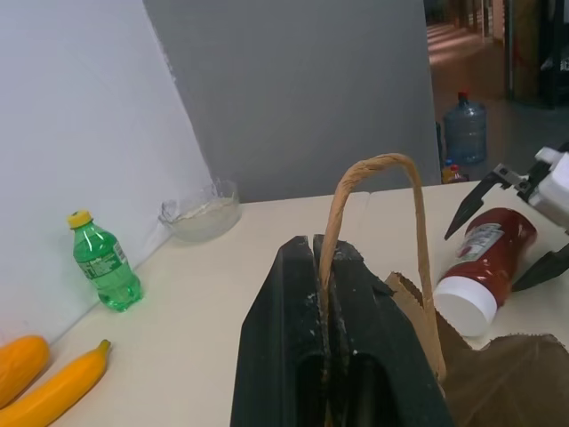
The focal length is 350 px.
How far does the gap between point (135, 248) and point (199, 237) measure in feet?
0.389

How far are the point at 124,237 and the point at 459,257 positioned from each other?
538mm

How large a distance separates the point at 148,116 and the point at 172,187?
14.9 cm

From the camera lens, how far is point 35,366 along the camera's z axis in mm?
427

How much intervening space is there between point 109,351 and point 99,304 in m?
0.143

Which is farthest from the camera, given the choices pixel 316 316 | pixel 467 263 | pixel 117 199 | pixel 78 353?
pixel 117 199

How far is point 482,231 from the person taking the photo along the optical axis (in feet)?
1.118

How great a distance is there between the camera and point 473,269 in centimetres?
30.0

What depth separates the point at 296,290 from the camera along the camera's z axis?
6.7 centimetres

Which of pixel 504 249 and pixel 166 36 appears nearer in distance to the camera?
pixel 504 249

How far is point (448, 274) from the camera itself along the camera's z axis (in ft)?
1.014

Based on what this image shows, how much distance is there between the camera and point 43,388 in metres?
0.374

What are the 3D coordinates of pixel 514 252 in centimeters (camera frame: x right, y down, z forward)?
(21.3, 3.5, 32.4)

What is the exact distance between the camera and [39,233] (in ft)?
1.634

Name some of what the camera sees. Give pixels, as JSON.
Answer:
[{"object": "bag handle", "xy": [384, 162]}]

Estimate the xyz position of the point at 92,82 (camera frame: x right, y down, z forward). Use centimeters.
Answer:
(-32.6, -22.5, 59.0)

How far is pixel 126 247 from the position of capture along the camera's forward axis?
0.628m

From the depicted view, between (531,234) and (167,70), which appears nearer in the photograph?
(531,234)
